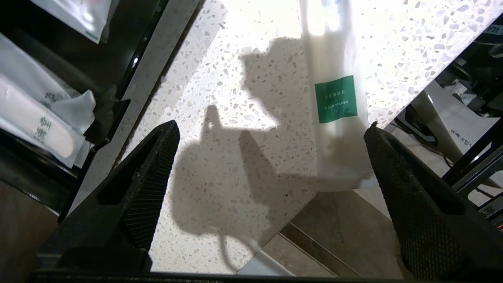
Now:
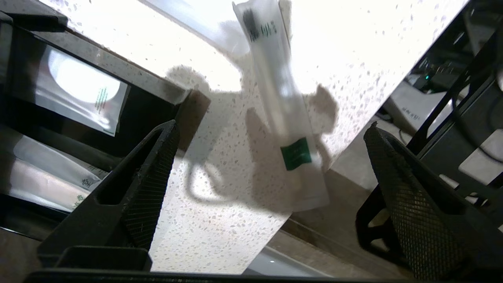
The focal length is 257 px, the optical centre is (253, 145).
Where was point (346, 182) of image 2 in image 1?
[372, 210]
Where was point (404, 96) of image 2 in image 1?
[455, 116]
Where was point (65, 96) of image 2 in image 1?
out of view
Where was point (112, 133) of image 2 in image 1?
[96, 39]
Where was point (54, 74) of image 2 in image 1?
out of view
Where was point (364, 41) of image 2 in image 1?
out of view
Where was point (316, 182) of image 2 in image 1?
[359, 148]
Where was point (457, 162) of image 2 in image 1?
out of view
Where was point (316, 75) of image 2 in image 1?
out of view
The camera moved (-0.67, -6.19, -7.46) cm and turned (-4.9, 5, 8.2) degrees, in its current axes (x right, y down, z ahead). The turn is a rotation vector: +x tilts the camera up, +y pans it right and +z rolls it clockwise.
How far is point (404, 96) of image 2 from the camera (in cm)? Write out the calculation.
Match in image 1: (455, 116)
Lens distortion: small
Corrected for the turn = (455, 116) rotated by (4.9, -5, -8.2) degrees = (417, 70)
Disparity in y = 70 - 96 = -26 px
Pixels from centre = 70 - 145 = -75 px
Depth = (focal length * move down - pixels from centre * move ahead) / disparity = (257 * (-6.19) - (-75) * (-7.46)) / (-26) = (-1590.83 - 559.5) / (-26) = -2150.33 / (-26) = 82.7 cm
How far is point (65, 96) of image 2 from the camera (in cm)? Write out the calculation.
Match in image 1: out of view, so can't triangulate
Depth by eye: about 22.1 cm
